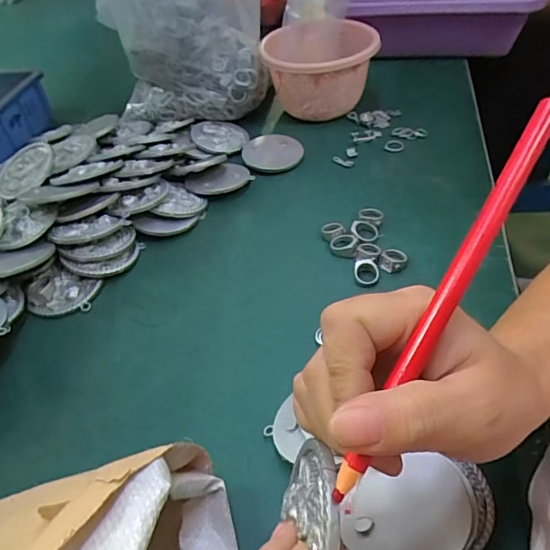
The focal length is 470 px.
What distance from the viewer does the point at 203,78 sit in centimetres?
59.2

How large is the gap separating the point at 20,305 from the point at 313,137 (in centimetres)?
38.5

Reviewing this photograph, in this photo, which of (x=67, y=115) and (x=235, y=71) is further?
(x=67, y=115)

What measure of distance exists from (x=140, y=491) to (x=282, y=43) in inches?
21.93

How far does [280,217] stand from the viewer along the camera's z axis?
0.492m

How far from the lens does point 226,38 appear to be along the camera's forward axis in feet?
1.990

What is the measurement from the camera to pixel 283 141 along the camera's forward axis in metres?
0.582

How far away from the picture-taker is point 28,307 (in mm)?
432

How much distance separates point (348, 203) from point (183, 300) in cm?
20.5

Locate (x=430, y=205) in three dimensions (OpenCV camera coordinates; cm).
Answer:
(16.4, -7.3, 49.1)

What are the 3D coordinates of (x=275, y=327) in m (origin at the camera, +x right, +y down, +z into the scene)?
(0.000, 0.046, 0.400)

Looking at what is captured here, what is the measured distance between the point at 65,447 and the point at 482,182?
18.44 inches

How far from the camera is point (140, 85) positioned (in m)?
0.643

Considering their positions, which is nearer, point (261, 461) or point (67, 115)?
point (261, 461)

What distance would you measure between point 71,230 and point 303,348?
0.254 meters

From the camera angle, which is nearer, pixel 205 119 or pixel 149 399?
pixel 149 399

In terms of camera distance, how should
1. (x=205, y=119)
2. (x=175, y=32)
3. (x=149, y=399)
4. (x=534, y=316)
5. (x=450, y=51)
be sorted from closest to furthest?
(x=534, y=316) < (x=149, y=399) < (x=175, y=32) < (x=205, y=119) < (x=450, y=51)

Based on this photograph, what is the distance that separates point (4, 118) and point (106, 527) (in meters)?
0.582

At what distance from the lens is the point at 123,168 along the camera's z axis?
19.47 inches

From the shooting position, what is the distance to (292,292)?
1.404 feet

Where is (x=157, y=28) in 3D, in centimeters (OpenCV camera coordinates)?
(-13.8, -29.0, 54.7)

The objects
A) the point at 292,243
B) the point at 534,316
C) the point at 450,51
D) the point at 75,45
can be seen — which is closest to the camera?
the point at 534,316

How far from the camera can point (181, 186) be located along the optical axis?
1.740 ft
